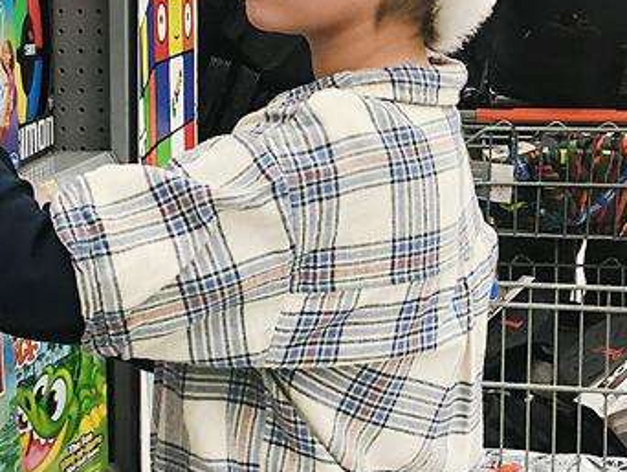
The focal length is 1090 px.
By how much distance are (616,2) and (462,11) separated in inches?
59.9

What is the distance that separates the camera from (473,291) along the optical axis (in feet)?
3.93

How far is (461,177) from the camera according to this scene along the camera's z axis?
1113 mm

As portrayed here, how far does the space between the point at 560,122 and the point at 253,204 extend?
1323 millimetres

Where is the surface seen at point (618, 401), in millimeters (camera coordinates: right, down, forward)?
(547, 293, 2017)

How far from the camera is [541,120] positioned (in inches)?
83.6

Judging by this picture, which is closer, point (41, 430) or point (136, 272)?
point (136, 272)

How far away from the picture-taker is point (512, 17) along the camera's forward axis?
2.60 meters

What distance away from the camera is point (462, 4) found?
1.12m

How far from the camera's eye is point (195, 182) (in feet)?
2.98

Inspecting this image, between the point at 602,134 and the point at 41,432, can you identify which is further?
the point at 602,134

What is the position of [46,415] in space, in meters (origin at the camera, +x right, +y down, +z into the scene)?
(-0.41, 0.28, 1.69)

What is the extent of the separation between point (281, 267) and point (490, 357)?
4.29 feet

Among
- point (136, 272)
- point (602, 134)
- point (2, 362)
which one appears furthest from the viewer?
point (602, 134)

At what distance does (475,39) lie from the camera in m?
2.69

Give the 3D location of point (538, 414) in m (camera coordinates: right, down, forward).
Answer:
(0.43, 0.34, 2.16)

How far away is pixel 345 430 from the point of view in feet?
3.42

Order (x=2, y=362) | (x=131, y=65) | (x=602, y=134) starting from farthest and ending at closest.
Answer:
(x=602, y=134), (x=131, y=65), (x=2, y=362)

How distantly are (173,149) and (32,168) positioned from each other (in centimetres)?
46

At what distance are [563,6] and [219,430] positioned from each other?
1771mm

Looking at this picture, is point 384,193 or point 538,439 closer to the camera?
point 384,193

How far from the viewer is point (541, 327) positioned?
2.29m

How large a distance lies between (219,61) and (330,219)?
66.2 inches
